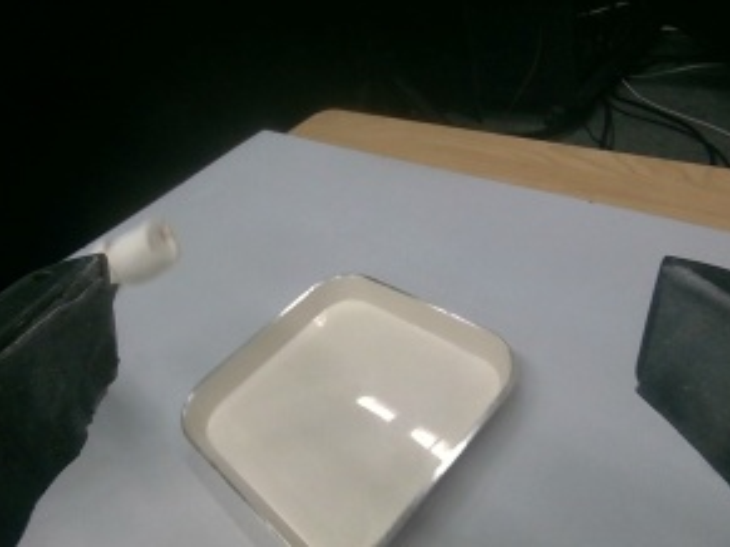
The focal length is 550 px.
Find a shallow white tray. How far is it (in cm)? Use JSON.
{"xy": [342, 410], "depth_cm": 30.7}
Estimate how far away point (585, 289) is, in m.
0.33
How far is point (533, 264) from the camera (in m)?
0.35
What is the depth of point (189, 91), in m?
1.20
